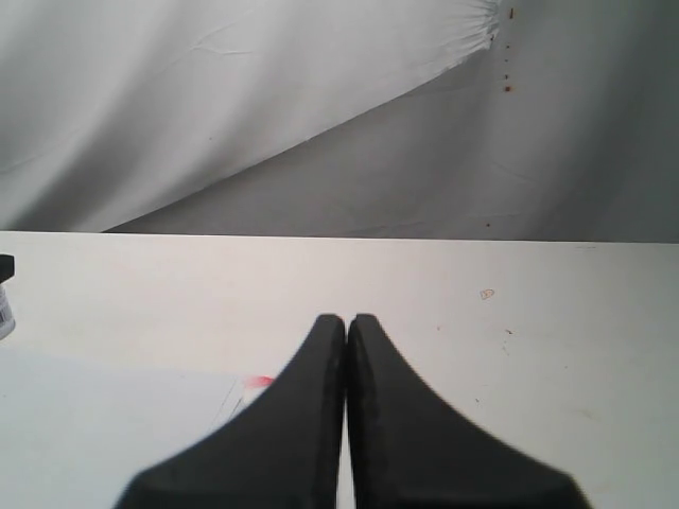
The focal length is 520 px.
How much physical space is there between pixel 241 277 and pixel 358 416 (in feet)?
1.793

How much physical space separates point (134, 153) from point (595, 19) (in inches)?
31.97

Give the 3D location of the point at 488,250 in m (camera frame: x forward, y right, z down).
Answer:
(0.629, 0.180, 0.020)

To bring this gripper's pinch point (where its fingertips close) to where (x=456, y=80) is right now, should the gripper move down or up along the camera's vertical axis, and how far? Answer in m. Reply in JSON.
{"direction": "up", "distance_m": 0.279}

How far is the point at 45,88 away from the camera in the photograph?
96.8 centimetres

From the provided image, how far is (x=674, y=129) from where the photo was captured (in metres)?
0.809

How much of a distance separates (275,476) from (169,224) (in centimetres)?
107.3

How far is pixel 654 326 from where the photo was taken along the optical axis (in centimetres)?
47.6

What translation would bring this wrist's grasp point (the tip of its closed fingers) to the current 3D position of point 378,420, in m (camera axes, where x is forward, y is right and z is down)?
(-0.047, 0.004, -0.008)

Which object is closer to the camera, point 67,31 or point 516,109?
point 516,109

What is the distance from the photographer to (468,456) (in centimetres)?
6.2

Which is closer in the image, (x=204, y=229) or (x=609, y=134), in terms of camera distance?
(x=609, y=134)

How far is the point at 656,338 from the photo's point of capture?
46.1 cm

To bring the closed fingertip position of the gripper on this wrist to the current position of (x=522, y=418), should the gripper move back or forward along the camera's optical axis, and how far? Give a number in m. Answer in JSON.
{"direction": "forward", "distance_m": 0.268}

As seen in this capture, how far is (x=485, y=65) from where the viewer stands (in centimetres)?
82.0

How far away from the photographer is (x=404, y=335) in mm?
490

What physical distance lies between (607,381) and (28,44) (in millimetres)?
1026

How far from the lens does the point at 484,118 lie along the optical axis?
857 millimetres

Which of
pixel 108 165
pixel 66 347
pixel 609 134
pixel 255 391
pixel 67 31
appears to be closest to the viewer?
pixel 255 391

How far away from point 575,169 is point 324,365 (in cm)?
87.8

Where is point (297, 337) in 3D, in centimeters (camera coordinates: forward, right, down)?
(50.2, -3.9, 10.0)

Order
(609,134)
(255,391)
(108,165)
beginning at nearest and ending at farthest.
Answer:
1. (255,391)
2. (609,134)
3. (108,165)

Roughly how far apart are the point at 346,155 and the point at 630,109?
45.3cm

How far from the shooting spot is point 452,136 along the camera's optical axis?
34.67 inches

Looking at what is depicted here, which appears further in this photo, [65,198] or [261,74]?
[65,198]

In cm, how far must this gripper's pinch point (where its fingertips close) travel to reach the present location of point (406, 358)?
35.3

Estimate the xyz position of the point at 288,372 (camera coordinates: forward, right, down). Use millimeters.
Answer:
(89, -9, 24)
